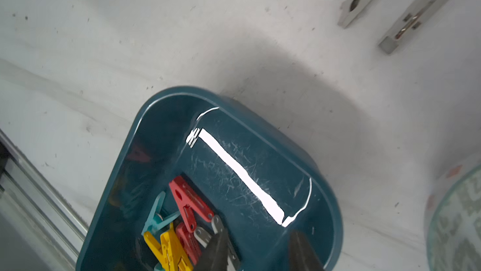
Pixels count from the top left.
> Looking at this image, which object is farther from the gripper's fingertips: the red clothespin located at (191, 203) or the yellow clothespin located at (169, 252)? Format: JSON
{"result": "yellow clothespin"}
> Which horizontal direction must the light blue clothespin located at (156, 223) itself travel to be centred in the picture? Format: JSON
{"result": "right"}
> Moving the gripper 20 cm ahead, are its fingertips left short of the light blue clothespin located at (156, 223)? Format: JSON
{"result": false}
